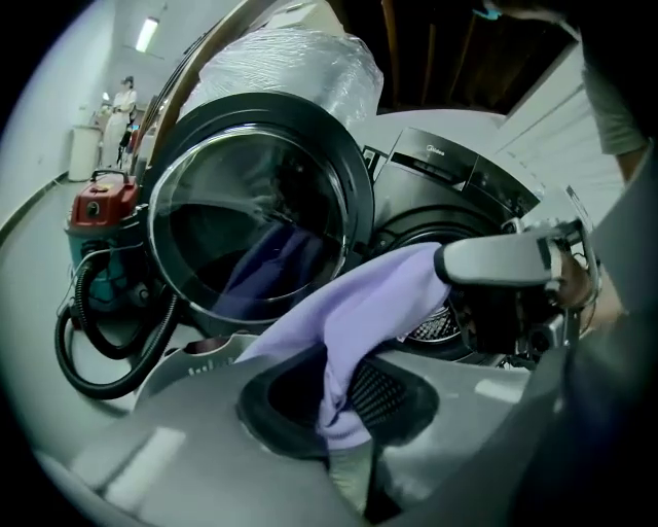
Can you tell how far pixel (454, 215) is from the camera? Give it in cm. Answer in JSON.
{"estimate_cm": 29.0}
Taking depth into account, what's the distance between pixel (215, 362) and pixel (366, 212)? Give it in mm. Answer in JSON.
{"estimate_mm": 421}
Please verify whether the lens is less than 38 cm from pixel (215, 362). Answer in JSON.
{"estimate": true}
